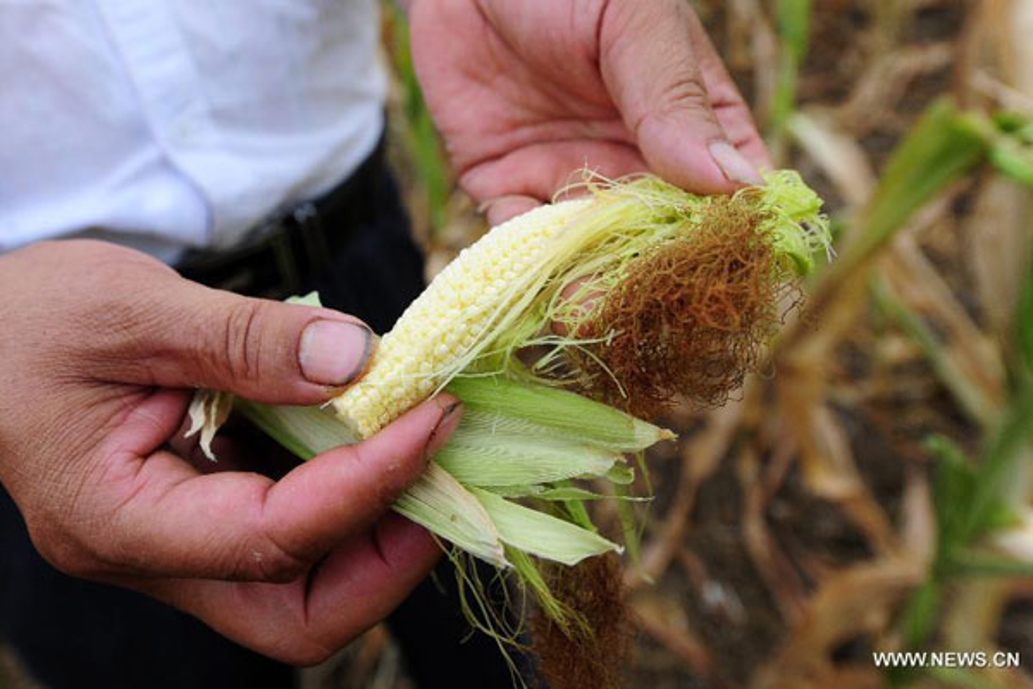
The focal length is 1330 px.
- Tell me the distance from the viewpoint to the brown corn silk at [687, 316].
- Approximately 364mm.
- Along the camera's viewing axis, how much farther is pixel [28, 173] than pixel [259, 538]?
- Approximately 64mm.
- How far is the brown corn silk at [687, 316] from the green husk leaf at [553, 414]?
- Approximately 46mm.
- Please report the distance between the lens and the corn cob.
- Approximately 365mm.
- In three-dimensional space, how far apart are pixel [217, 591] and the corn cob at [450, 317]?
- Approximately 108mm.
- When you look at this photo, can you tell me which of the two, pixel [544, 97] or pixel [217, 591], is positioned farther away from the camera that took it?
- Pixel [544, 97].
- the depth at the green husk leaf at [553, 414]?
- Approximately 373mm.
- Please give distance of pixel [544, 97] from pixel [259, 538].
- Approximately 189mm.
